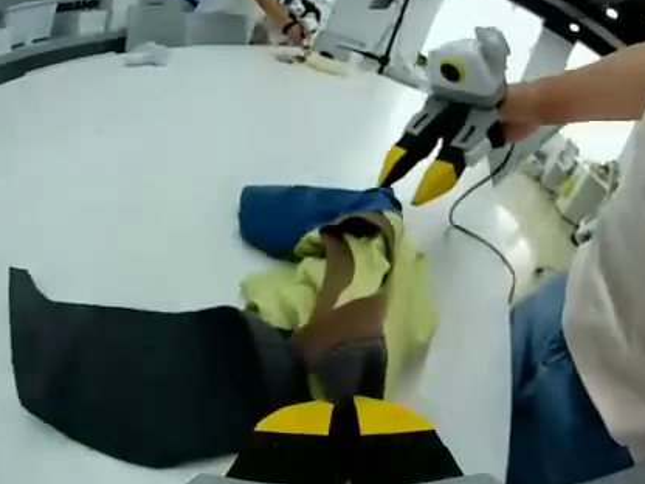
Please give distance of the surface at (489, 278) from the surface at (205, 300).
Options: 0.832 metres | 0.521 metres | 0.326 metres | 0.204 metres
0.326 metres
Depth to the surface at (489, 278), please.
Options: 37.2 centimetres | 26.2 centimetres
37.2 centimetres
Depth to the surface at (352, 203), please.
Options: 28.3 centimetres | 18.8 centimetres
28.3 centimetres
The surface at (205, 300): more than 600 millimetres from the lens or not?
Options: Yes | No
No
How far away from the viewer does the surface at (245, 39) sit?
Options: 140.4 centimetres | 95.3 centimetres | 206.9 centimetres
140.4 centimetres
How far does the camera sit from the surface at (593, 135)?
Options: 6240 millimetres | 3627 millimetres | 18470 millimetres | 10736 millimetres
3627 millimetres
